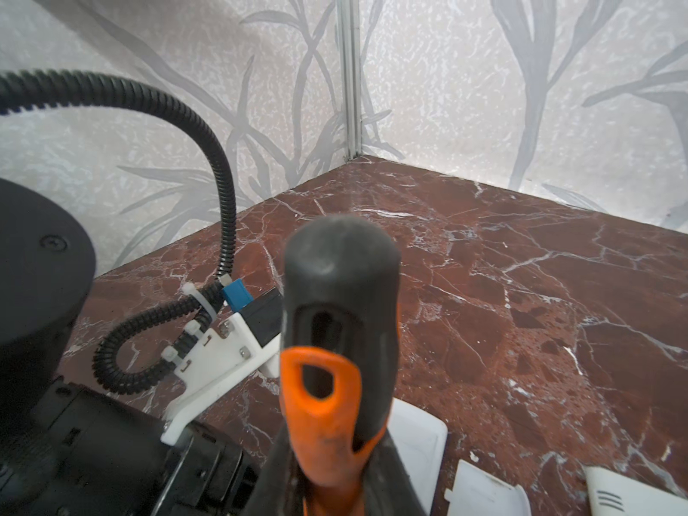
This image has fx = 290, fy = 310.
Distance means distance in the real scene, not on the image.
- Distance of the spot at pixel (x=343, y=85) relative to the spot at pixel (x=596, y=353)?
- Around 667 millimeters, point to point.
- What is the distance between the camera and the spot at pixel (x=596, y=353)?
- 272 millimeters or so.
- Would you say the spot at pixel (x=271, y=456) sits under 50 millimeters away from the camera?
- no
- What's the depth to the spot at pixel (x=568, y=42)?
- About 430 millimeters.
